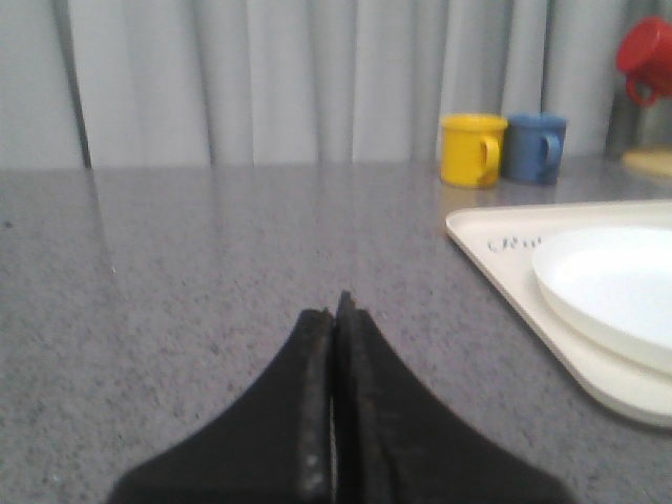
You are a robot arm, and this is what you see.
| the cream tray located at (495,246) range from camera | 425 millimetres |
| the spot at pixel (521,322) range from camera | 317 millimetres |
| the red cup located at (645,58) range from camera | 607 millimetres |
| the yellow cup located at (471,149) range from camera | 577 millimetres |
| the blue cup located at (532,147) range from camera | 595 millimetres |
